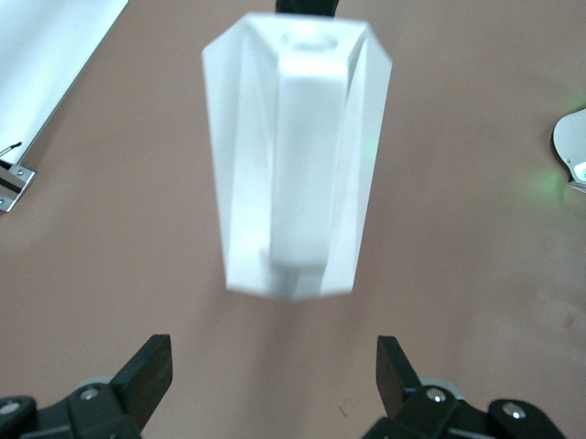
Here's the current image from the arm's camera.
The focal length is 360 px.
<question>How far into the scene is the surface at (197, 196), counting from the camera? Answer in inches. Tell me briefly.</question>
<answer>It's about 25.0 in away.</answer>
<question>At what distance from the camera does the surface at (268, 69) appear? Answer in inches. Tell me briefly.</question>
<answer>6.0 in from the camera.</answer>
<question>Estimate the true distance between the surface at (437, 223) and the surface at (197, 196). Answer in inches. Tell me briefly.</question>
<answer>They're about 17.7 in apart.</answer>
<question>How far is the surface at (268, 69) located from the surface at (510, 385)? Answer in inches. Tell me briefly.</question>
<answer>My estimate is 27.5 in.</answer>
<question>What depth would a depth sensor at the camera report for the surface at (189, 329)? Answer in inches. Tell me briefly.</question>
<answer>Maybe 22.8 in.</answer>
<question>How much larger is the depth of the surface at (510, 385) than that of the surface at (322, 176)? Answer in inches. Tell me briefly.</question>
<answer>Around 18.1 in deeper.</answer>
